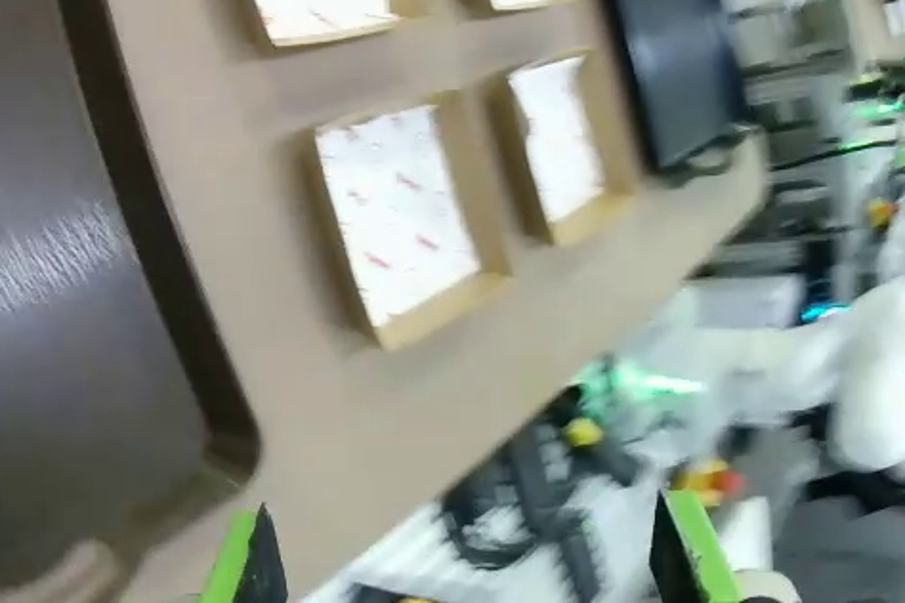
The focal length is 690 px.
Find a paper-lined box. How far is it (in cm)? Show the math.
Pixel: (403, 178)
Edges: (382, 111), (446, 323)
Size in the image = sqrt((446 - 382)^2 + (323 - 111)^2) = 221 px
True size ≈ 14.9 cm
Depth = focal length * true size / size in the image = 690 * 14.9 / 221 = 46.5 cm
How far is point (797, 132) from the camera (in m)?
2.072
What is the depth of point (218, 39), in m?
0.365
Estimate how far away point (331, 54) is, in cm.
41.9
